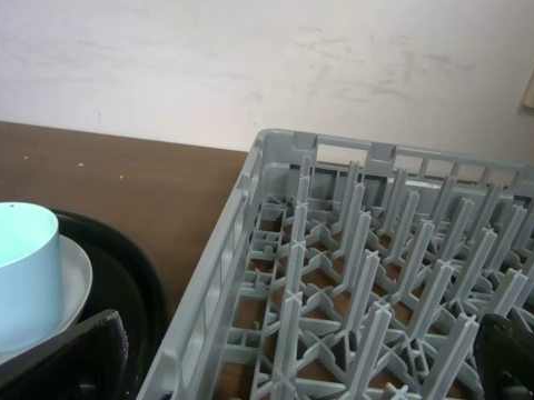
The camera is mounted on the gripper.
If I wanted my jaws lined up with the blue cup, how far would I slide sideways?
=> 17.2 cm left
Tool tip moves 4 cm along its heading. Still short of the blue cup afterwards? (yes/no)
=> yes
